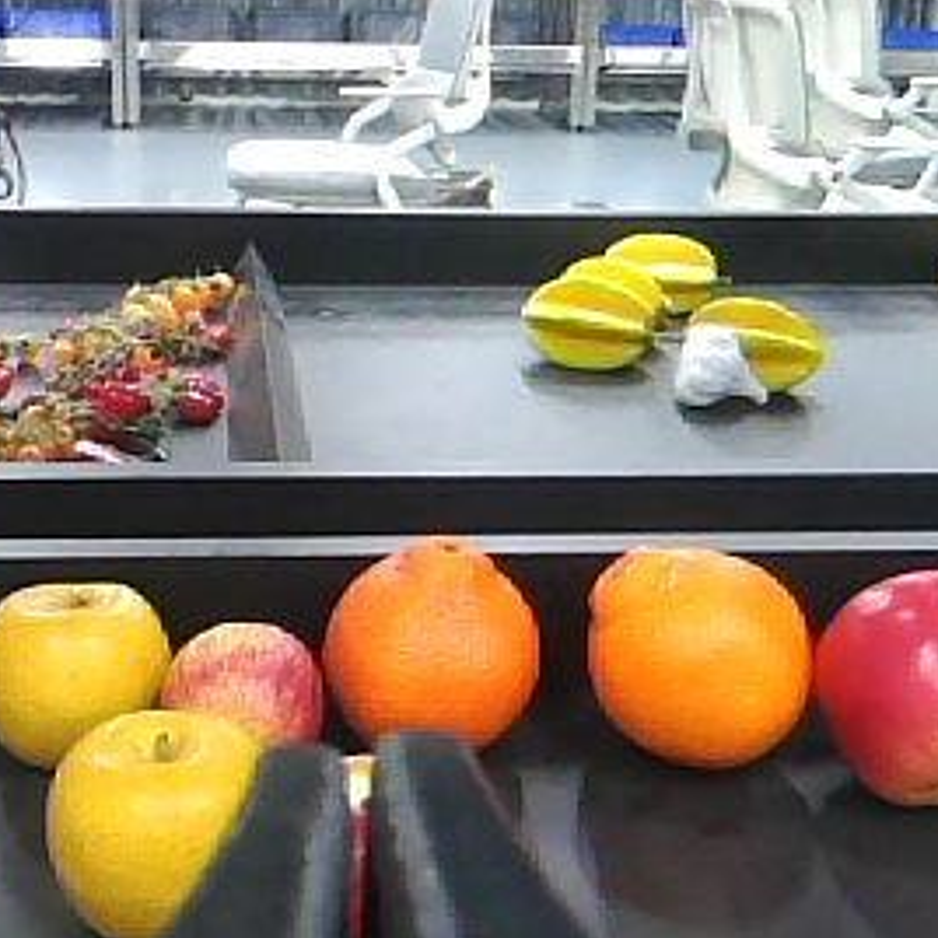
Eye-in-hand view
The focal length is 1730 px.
Would the red apple get closer to the centre if the camera's view shifted left? no
With left and right reversed by mistake, which of the red apple or the orange at (698,638) would be picked as 'the one on the left'? the red apple
Which side edge of the image, right or left, would the orange at (698,638) reach first if pushed sideways along the shortest route out? right
